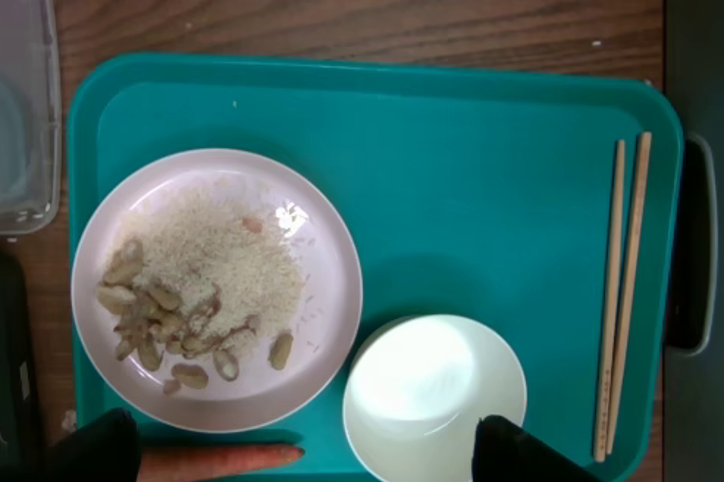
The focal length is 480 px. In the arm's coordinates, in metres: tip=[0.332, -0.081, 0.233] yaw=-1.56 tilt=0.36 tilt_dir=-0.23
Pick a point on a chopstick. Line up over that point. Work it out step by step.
Chopstick: pixel (608, 325)
Where the gripper would land: (275, 279)
Gap right in the picture: about 0.245 m
Gap up in the picture: about -0.036 m
Picture right, in the arm's axes = (cos(yaw), sin(yaw)) = (cos(-1.56), sin(-1.56)) = (0.011, -1.000)
Picture up, in the arm's axes = (-sin(yaw), cos(yaw)) = (1.000, 0.011)
Move = gap right * picture right + gap up * picture up = 0.245 * (0.011, -1.000) + (-0.036) * (1.000, 0.011) = (-0.033, -0.245) m
Target = tip + move = (0.332, -0.081) + (-0.033, -0.245) = (0.299, -0.326) m
Distance to move = sqrt((-0.033)^2 + (-0.245)^2) = 0.247 m
Lined up before the move (within 0.02 m)? 0.247 >= 0.02, so no
